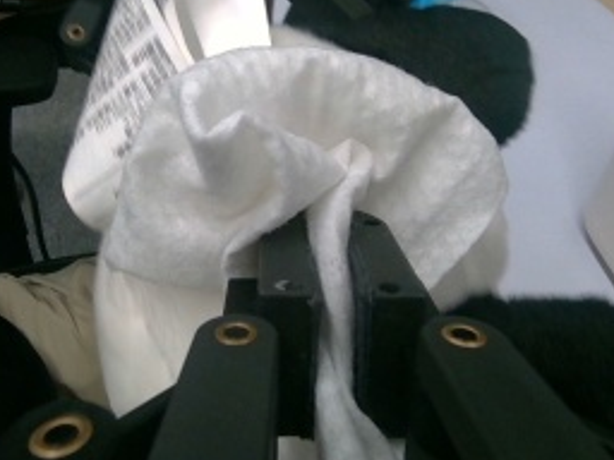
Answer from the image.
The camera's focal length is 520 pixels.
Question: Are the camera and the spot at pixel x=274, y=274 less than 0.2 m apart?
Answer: yes

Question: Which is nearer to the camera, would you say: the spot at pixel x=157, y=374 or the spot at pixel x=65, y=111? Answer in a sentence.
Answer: Comparing the spot at pixel x=157, y=374 and the spot at pixel x=65, y=111, the smaller distance from the camera belongs to the spot at pixel x=157, y=374.

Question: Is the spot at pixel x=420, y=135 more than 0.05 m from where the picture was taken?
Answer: yes

